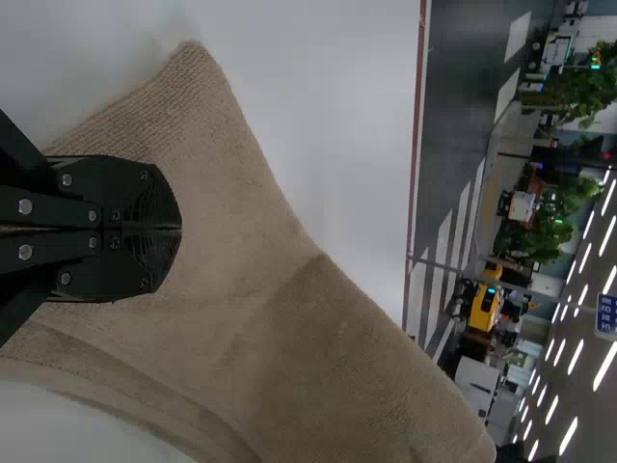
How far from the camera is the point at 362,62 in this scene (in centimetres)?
40.2

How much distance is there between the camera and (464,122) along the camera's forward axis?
4.421 m

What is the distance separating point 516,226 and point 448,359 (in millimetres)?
4278

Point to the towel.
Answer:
(289,289)

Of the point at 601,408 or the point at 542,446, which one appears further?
the point at 542,446

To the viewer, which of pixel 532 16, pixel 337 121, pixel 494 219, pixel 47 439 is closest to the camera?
pixel 47 439

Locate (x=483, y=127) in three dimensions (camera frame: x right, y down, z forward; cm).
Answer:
(254.9, -145.2, 546.3)

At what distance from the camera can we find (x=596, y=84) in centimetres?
740.4

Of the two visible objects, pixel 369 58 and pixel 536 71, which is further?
pixel 536 71

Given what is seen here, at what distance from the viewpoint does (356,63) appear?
0.393 metres

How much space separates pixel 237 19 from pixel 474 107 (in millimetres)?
5080

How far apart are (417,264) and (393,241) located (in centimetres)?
373.7

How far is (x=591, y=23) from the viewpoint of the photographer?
10.844 meters

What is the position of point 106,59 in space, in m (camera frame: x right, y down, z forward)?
(-0.102, -0.086, 0.190)

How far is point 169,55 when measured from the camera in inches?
8.50

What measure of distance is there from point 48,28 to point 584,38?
47.565 feet

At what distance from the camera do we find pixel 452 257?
5.810 m

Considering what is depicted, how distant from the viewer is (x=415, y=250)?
3917 mm
